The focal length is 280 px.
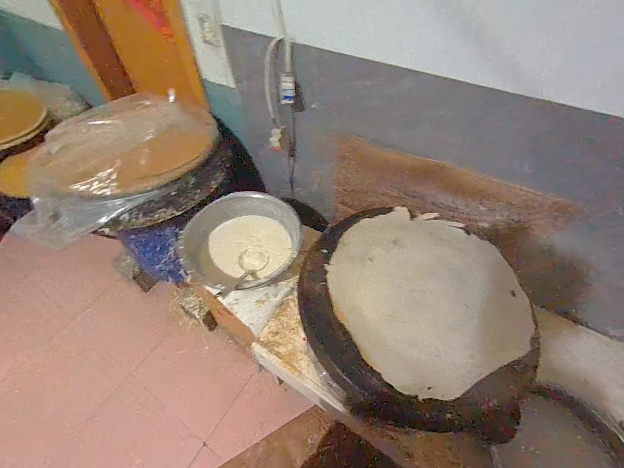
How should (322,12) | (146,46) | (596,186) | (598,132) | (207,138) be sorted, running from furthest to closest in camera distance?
1. (146,46)
2. (207,138)
3. (322,12)
4. (596,186)
5. (598,132)

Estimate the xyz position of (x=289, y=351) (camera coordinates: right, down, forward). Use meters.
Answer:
(-0.070, 0.369, 0.870)

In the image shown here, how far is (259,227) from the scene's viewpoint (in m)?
1.122

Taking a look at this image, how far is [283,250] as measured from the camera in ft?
3.488

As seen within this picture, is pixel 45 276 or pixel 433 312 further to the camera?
pixel 45 276

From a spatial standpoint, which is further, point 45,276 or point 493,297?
point 45,276

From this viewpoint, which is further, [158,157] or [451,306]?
[158,157]

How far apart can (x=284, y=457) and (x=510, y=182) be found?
1310 mm

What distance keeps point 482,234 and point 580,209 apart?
0.249 meters

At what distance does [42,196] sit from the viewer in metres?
0.990

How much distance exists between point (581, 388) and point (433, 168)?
0.873m

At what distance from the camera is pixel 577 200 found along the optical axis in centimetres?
64.4

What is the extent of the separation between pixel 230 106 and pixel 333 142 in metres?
0.487

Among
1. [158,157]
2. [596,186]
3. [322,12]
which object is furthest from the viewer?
[158,157]

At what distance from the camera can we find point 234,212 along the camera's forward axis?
1129 millimetres

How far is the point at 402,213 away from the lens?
31.98 inches

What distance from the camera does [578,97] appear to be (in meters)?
0.527

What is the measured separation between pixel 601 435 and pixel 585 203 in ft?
1.838

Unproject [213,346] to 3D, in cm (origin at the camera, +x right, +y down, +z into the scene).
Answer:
(-49.8, 56.8, 140.4)

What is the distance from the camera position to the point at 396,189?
98.2 cm

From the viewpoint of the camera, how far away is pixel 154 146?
3.194ft

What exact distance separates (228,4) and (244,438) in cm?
168.8

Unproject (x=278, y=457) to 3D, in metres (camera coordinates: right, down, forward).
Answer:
(-0.137, 0.926, 1.146)
